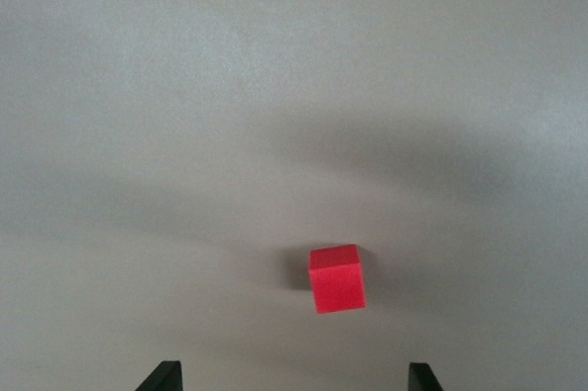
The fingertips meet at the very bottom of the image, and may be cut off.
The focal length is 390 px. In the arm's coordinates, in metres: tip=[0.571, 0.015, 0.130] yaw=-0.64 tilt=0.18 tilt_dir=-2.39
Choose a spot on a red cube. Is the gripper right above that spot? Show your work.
Red cube: at (333, 266)
Spot straight below the gripper: (311, 282)
Gap right in the image ≈ 0.016 m
Gap up in the image ≈ 0.026 m
Image right, in the arm's axes = (cos(yaw), sin(yaw)) = (cos(-0.64), sin(-0.64)) = (0.802, -0.597)
Image up, in the arm's axes = (-sin(yaw), cos(yaw)) = (0.597, 0.802)
Move = gap right × image right + gap up × image up = 0.016 × (0.802, -0.597) + 0.026 × (0.597, 0.802) = (0.028, 0.011) m
New position = tip + move = (0.571, 0.015) + (0.028, 0.011) = (0.599, 0.026) m
Distance to move = √(0.028² + 0.011²) = 0.030 m
Lined up (within 0.02 m)? 0.030 ≥ 0.02, so no
